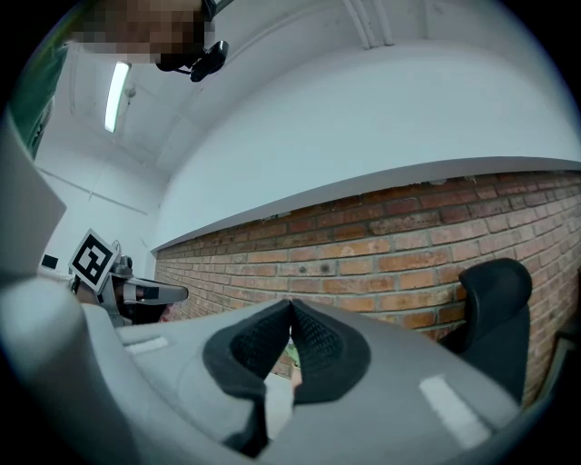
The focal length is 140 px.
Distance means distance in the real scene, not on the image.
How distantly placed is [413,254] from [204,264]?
44.52 inches

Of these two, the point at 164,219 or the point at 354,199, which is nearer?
the point at 354,199

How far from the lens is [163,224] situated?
1.465 metres

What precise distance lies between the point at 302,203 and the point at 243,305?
21.26 inches

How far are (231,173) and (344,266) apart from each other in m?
0.725

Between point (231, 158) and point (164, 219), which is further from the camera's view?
point (164, 219)

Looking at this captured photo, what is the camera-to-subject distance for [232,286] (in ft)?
2.171

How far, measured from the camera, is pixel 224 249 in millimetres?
779

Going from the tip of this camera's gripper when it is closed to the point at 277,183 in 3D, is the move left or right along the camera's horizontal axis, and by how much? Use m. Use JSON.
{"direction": "left", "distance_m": 0.046}

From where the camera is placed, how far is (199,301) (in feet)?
2.620

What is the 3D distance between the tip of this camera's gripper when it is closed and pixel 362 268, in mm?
380

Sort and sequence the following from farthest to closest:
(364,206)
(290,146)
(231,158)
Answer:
(231,158)
(290,146)
(364,206)

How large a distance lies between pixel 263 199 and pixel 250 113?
933mm

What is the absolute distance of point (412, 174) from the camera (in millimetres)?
302

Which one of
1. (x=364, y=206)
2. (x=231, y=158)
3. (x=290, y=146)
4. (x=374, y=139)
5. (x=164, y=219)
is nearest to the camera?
(x=374, y=139)

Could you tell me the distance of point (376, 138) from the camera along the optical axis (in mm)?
331

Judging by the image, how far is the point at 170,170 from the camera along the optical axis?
2.301 meters

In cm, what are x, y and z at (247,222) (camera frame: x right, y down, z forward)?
(-24.4, -4.3, 73.1)

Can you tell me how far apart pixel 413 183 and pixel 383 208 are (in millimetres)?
148

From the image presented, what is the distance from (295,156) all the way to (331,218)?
268 millimetres

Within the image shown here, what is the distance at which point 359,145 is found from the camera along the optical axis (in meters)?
0.354

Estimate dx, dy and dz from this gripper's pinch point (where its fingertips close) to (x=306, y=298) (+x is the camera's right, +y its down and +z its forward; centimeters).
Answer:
(5.9, 18.8, 35.4)

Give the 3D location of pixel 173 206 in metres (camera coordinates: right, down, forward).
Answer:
(-1.410, -0.290, 1.330)

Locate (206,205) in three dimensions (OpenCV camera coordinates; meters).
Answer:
(-0.526, -0.155, 0.760)

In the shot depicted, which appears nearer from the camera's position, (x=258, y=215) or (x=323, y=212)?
(x=323, y=212)

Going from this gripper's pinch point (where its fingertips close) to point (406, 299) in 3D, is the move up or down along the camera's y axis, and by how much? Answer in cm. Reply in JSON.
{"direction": "down", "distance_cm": 14.7}

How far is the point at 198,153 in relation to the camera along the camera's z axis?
4.573 ft
